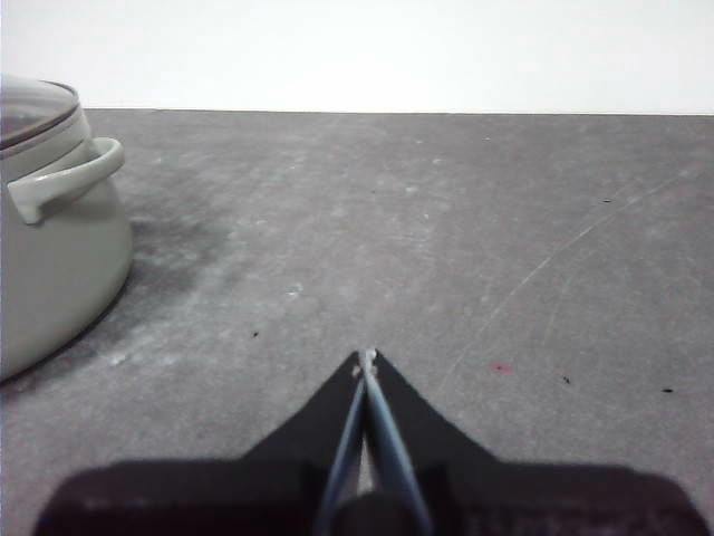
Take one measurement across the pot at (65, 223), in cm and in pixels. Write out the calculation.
Real size ≈ 17.9 cm
Edge pixels: (65, 86), (65, 342)
Size in pixels = 342 - 86 = 256 px
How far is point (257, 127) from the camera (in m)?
0.73
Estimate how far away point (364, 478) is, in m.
0.24
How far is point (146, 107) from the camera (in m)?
0.86
